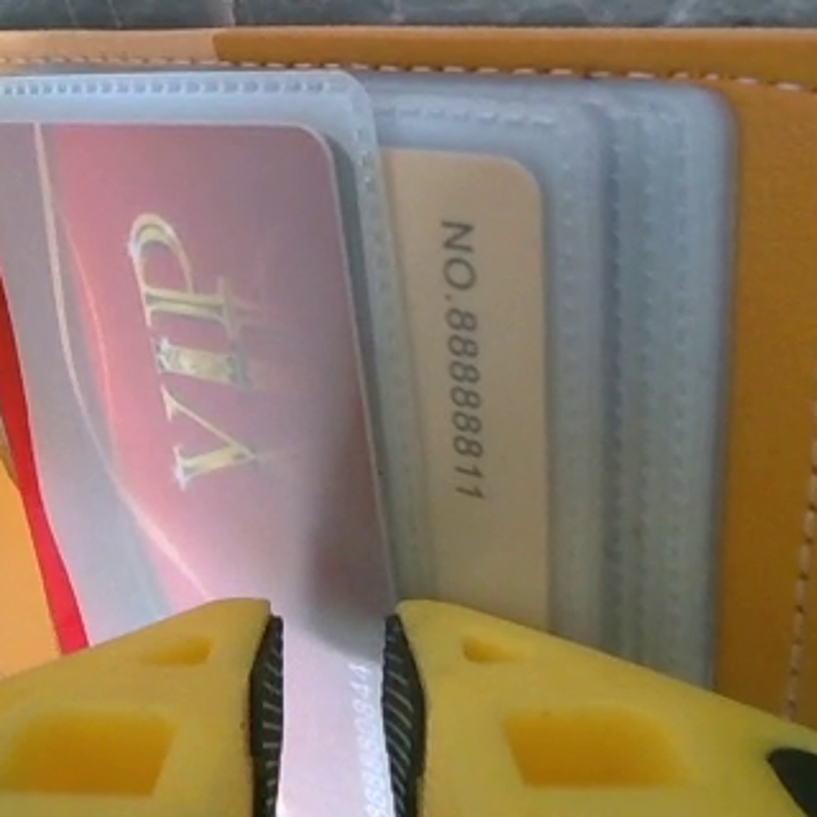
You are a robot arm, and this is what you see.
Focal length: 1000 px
If the image were cropped to keep only x < width / 2, would the red card at (200, 325) be cut out?
a. yes b. no
b.
To slide the red card at (200, 325) horizontally in the image until it touches the gold card at (476, 402), which way does the red card at (200, 325) move, left or right?
a. right b. left
a.
